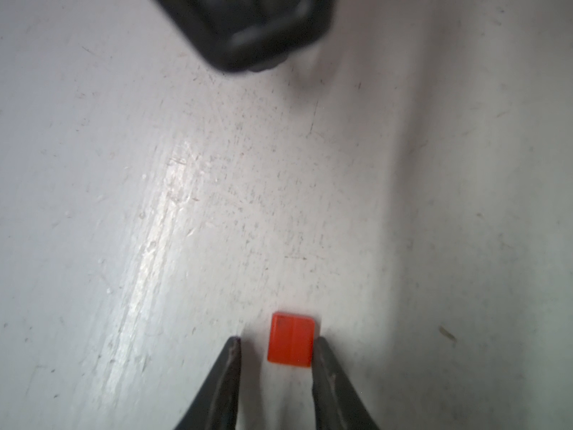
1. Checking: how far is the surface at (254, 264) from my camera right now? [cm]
10.1 cm
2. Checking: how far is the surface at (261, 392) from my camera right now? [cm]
9.4 cm
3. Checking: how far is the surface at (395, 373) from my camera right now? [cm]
9.8 cm
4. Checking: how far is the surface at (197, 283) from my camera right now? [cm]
9.9 cm
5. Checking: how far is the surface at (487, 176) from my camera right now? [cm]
11.3 cm
